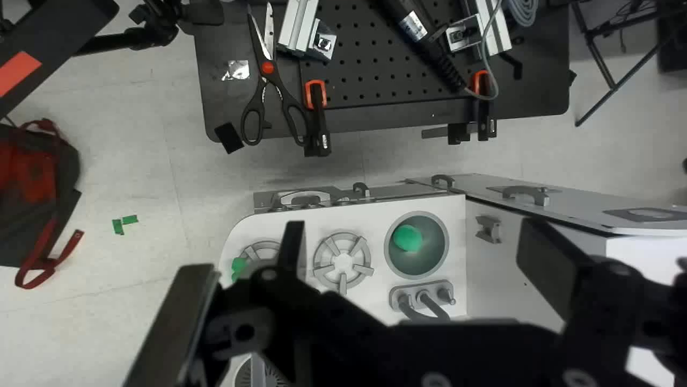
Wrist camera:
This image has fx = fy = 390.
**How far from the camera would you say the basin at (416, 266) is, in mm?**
That's 966 millimeters.

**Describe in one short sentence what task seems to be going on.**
A gripper seems to be working over a toy-like kitchen unit with green objects on it, perhaps to pick up or place one.

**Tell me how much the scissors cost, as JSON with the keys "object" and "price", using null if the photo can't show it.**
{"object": "scissors", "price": null}

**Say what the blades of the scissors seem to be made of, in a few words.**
Shiny metal, probably steel

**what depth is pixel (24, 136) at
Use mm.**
Roughly 1095 millimeters from the viewpoint.

